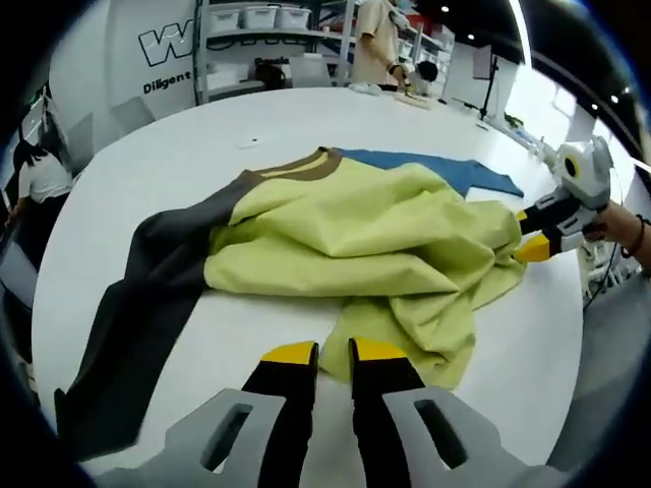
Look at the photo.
**Question:** the depth at the surface at column 393, row 243?
**Answer:** About 14.8 cm from the camera.

**Question:** Judging from the image, how far is the surface at column 424, row 292 from the surface at column 458, row 93?
**Answer:** 502.4 cm or so.

**Question:** What's the difference between how far the surface at column 280, row 319 is and how far the surface at column 366, row 340 is from the camera?
**Answer:** The surface at column 280, row 319 is farther by 3.0 cm.

**Question:** the surface at column 424, row 292 further from lens than the surface at column 458, row 93
Reply YES or NO.
**Answer:** NO.

